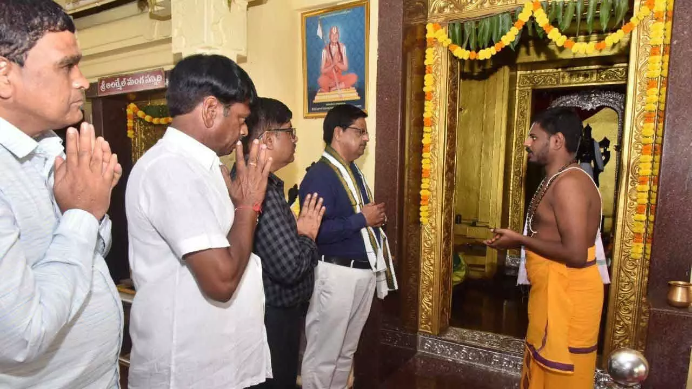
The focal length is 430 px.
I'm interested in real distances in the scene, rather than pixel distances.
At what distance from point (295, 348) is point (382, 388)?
1356 mm

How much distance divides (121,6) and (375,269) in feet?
12.9

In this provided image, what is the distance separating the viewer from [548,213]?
2.47 m

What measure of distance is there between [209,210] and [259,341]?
0.56m

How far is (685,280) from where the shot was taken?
9.02ft

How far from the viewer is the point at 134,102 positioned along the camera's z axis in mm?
4805

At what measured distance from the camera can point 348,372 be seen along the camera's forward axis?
2.83 meters

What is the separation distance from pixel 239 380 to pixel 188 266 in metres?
0.46

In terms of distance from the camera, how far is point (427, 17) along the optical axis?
352cm

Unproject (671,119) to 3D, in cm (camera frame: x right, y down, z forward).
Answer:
(208, -48, 273)

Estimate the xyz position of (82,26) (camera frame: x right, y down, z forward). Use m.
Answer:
(-3.01, -1.92, 4.86)

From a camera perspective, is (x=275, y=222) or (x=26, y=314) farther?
(x=275, y=222)

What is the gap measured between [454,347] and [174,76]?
317 cm

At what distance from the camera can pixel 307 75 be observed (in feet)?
12.7

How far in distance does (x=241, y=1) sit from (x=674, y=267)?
3599 mm

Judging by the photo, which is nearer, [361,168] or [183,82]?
[183,82]

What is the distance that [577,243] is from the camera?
2258 mm

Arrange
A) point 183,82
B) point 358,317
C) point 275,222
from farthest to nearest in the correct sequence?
point 358,317
point 275,222
point 183,82

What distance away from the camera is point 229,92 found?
1.39m

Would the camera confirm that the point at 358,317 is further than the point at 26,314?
Yes

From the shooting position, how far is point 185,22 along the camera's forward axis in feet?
11.0

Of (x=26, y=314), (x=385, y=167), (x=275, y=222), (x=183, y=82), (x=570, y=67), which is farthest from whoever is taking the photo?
(x=570, y=67)

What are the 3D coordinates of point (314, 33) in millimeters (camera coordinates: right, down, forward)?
(-276, -1425, 3777)
